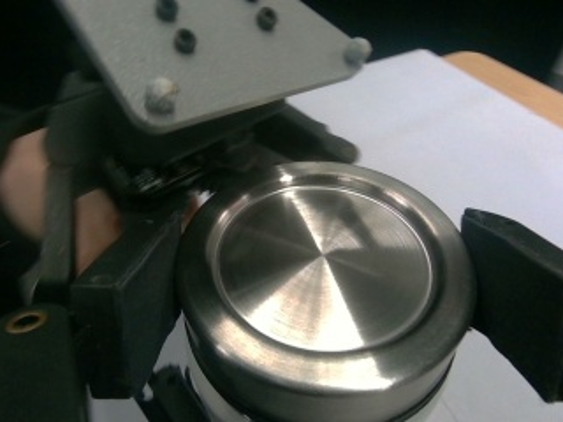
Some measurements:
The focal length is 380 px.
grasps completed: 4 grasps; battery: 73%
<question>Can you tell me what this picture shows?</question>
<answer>A round container with a shiny brushed-metal top sits between the black fingers of a gripper, with a white surface behind it and a grey plate with bolts above.</answer>
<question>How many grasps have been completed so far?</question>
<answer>So far, 4 grasps have been completed.</answer>
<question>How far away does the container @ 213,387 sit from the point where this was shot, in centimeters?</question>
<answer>7.8</answer>
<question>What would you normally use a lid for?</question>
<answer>A lid is normally used to close a container and protect what's inside.</answer>
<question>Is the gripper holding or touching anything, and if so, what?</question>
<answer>The gripper's black fingers are around a round, metal-topped container and appear to be holding it.</answer>
